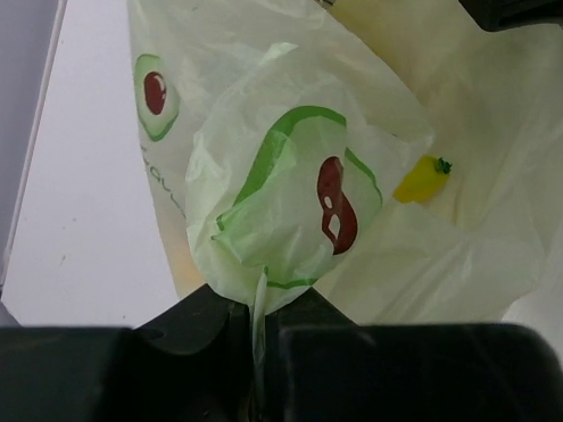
Q: Which one is closer up, the surface at (292, 193) or the surface at (488, 121)?
A: The surface at (292, 193) is closer to the camera.
Q: The surface at (296, 298) or the surface at (119, 221), which one's closer?
A: the surface at (296, 298)
Q: Please tell me the depth of the surface at (298, 282) as seen from the camera. (in cm)
A: 10.2 cm, roughly.
